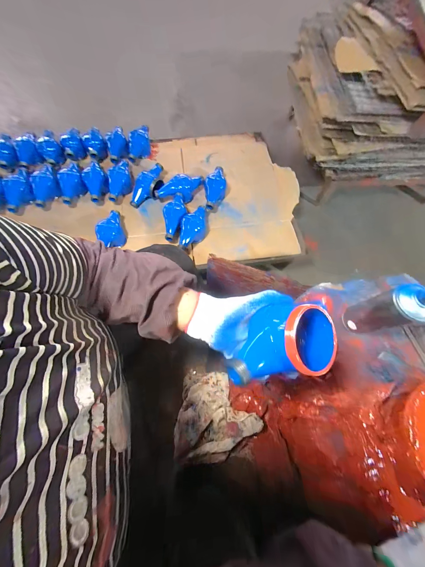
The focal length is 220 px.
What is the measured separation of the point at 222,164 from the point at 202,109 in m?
0.947

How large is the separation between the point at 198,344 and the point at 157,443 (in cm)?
31.2

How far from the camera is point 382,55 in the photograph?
2.281 feet

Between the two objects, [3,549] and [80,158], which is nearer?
[3,549]

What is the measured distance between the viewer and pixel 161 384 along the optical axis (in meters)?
0.730

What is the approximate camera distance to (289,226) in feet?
2.623

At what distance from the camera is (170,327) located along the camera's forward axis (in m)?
0.301

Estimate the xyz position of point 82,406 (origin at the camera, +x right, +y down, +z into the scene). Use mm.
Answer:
(-127, 121, 211)

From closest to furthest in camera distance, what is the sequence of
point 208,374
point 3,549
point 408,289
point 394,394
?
point 3,549
point 408,289
point 394,394
point 208,374

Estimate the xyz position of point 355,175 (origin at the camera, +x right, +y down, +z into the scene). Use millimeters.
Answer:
(594, -447, 895)

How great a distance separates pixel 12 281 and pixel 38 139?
0.998 m

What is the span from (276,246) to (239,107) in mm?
1343

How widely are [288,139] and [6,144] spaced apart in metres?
1.454

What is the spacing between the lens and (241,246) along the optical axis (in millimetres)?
764

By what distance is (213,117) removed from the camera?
155.2 cm

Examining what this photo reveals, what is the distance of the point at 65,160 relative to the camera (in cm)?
89.5

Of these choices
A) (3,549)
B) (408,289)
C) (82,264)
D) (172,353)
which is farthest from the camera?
(172,353)

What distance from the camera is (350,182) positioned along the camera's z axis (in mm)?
935

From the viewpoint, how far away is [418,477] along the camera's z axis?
314mm

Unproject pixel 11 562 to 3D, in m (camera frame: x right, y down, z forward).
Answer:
(-0.131, 0.182, 0.141)

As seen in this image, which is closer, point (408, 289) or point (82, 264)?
point (82, 264)

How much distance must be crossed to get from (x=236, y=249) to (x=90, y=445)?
64.7 cm

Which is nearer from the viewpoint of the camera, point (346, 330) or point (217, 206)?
point (346, 330)
